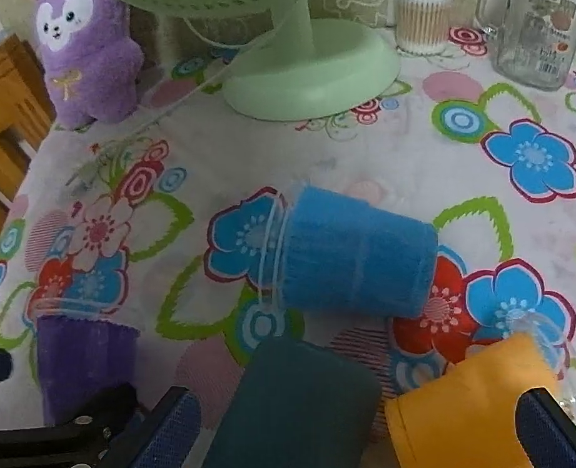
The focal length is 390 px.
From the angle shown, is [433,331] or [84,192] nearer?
[433,331]

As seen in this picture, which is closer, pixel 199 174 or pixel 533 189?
pixel 533 189

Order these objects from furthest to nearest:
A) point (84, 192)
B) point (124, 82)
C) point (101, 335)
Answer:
1. point (124, 82)
2. point (84, 192)
3. point (101, 335)

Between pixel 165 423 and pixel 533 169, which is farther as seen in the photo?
pixel 533 169

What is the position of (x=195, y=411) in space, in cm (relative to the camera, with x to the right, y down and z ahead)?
(-3.1, 5.4, 10.9)

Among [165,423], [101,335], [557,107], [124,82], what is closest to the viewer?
[165,423]

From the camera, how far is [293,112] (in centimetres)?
32.2

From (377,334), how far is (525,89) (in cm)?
28.4

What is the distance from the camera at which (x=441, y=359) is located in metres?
0.190

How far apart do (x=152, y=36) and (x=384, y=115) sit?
32.0cm

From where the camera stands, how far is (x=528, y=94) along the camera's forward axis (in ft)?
0.977

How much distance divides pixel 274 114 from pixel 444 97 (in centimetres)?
15.1

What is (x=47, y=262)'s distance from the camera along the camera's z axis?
0.304m

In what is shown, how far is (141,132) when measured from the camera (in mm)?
372

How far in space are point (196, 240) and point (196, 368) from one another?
0.305ft

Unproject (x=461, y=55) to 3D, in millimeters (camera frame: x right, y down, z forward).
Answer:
(171, -194, 345)

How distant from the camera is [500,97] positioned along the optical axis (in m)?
0.299

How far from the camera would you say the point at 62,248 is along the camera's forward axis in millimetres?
308

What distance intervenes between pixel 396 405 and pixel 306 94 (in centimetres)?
26.0

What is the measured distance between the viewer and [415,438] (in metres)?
0.130

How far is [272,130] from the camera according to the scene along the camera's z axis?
323 mm

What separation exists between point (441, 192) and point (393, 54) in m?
0.174

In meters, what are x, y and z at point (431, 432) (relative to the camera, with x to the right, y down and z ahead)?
(0.054, 0.077, 0.128)
